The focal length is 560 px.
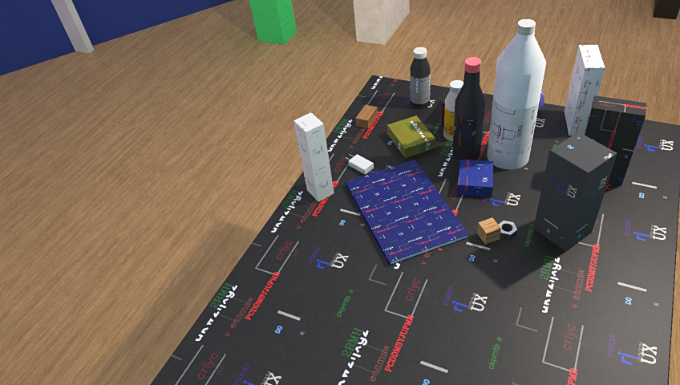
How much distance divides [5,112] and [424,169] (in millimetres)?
2690

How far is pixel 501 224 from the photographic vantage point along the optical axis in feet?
3.449

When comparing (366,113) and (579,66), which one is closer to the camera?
(579,66)

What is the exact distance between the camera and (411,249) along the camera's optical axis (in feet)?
3.404

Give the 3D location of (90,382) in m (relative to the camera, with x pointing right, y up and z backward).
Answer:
(-0.798, -0.608, -1.786)

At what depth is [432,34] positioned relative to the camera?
3.132m

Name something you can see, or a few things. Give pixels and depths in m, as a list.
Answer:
- box [583, 87]: 1.148 m
- book [405, 212]: 1.106 m

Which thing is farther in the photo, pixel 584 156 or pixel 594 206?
pixel 594 206

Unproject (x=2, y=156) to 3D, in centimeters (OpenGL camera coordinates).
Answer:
(-163.8, 17.3, -270.9)

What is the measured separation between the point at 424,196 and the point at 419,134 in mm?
179

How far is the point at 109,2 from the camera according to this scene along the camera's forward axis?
3.339 meters

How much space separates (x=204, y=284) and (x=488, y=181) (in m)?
1.253

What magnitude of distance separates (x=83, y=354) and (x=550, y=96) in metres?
2.217

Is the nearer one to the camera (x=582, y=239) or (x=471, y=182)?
(x=582, y=239)

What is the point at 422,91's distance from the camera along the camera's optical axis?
1326 millimetres

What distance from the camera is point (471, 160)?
1.204m

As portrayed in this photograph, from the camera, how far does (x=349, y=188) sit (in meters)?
1.171

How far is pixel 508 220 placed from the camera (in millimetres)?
1077
